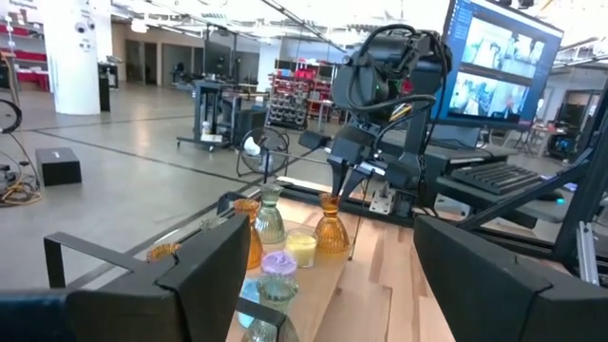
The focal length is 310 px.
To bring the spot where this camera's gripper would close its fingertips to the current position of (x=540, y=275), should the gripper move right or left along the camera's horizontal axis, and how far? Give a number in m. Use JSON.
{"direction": "right", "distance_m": 0.039}

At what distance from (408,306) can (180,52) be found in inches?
180.09

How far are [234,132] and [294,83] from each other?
2.977 feet

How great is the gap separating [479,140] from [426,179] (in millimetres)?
299

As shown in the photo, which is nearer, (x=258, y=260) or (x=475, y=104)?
(x=258, y=260)

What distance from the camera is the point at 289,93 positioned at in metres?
3.249

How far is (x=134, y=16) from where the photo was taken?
13.229ft

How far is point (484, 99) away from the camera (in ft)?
3.056

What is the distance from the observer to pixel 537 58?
98.2cm

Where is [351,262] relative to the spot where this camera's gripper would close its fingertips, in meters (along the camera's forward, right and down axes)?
(0.428, 0.069, 0.136)

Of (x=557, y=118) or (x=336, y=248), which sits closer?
(x=336, y=248)

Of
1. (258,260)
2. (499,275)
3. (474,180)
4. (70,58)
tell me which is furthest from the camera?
(70,58)

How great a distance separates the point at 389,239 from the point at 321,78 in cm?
310.0

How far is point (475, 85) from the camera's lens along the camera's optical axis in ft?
2.947

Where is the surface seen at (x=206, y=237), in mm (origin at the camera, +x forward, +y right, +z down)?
(84, -27, 17)

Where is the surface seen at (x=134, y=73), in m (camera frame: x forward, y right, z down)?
(4.380, -2.471, -1.441)

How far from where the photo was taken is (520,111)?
102.7 centimetres

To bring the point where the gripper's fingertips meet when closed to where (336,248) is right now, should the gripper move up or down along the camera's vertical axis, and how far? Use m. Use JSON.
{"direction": "down", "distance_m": 0.100}

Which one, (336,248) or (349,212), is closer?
(336,248)

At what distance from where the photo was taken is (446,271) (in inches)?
3.43

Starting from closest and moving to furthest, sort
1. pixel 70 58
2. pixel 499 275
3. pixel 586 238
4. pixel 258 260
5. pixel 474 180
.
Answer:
pixel 499 275 < pixel 258 260 < pixel 586 238 < pixel 474 180 < pixel 70 58

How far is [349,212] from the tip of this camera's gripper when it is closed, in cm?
62.1

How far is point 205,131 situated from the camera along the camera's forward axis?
9.062ft

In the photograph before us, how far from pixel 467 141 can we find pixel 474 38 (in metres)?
0.312

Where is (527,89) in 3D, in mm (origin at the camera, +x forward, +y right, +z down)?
(1010, 734, -280)

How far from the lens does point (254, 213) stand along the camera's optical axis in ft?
1.487

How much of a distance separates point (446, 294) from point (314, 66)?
359.5 centimetres
